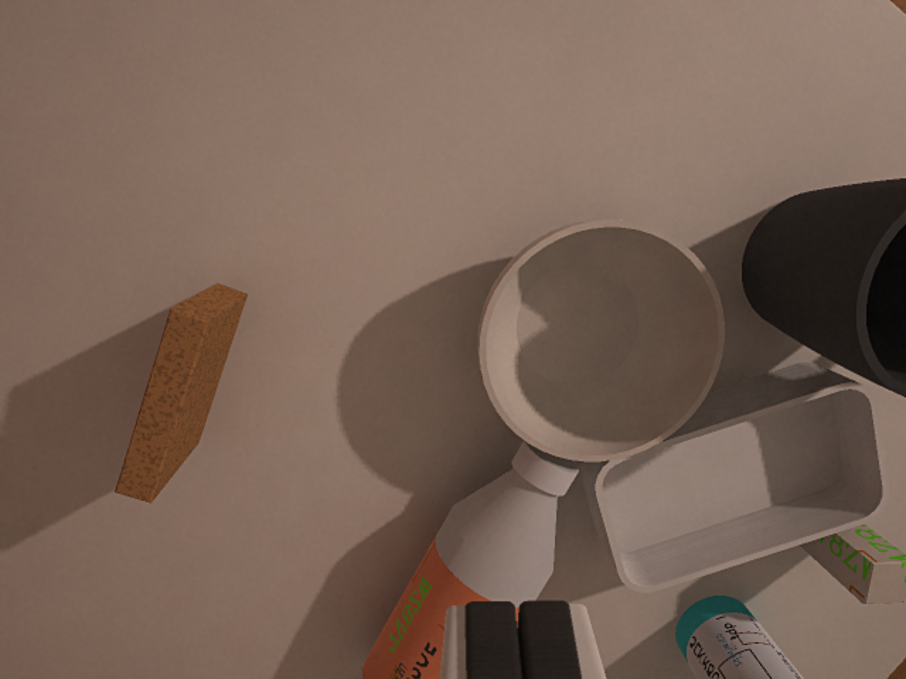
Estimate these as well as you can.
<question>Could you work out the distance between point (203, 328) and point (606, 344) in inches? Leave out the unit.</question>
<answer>7.5</answer>
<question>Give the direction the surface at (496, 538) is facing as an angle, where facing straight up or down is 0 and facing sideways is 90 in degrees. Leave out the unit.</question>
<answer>39</answer>
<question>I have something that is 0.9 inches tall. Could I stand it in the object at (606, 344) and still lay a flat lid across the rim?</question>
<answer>yes</answer>
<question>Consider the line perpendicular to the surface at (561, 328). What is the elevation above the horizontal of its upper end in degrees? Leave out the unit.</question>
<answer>90</answer>
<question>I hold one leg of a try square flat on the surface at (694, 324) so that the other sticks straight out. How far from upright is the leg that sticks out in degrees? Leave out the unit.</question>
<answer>73</answer>
